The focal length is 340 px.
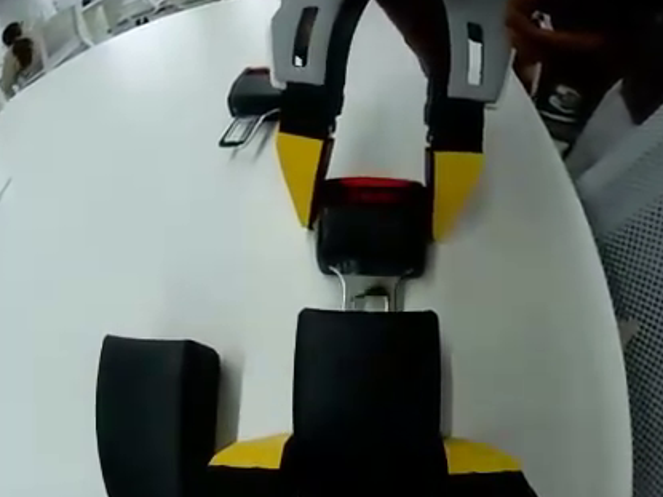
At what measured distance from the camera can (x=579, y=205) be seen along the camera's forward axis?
0.180 meters

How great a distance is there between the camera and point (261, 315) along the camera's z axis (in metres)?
0.156

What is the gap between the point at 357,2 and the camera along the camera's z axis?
0.119m

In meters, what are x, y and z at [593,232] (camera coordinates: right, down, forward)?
(0.176, -0.015, 0.180)

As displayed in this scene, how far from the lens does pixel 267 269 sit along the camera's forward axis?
16.8 cm

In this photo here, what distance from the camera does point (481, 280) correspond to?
0.518 feet

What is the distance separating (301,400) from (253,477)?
0.113 feet

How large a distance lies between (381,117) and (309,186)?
0.106 metres

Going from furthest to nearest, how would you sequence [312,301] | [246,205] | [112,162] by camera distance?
[112,162] > [246,205] > [312,301]

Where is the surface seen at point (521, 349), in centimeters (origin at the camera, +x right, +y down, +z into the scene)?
(9.0, 4.7, 13.8)

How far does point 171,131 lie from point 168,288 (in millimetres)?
141

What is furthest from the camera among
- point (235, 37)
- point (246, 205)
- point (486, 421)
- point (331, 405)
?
point (235, 37)

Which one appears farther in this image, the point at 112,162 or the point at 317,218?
the point at 112,162

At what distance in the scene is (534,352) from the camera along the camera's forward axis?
0.136m

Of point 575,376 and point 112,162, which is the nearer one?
point 575,376

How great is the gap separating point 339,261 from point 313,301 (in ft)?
0.079

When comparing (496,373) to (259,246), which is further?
(259,246)

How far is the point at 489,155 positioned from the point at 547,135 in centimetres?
7.0

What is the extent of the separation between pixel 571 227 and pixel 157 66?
0.434 meters

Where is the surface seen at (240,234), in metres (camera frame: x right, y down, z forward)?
(-0.050, -0.008, 0.181)

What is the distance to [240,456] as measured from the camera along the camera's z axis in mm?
84

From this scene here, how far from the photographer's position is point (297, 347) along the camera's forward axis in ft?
0.376

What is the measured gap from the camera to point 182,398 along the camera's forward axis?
0.110 meters
